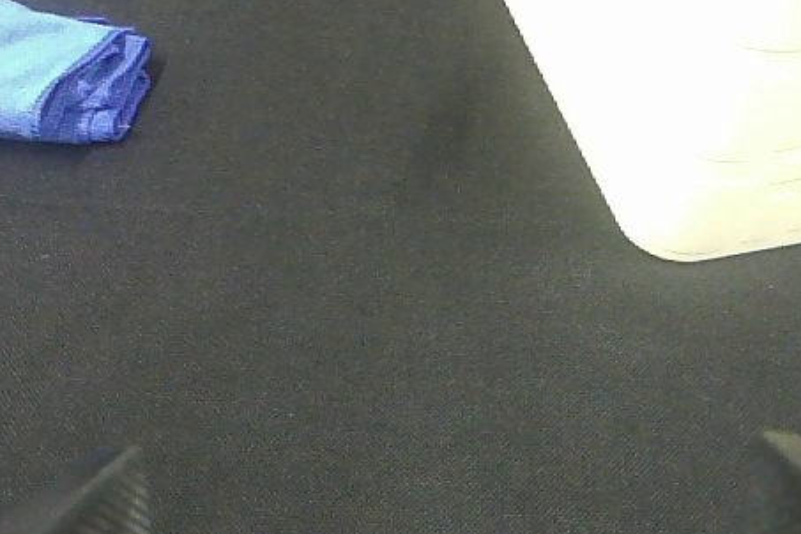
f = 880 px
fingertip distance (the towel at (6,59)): 45 cm
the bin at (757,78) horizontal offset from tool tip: right 13 cm
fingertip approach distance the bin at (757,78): 25 cm
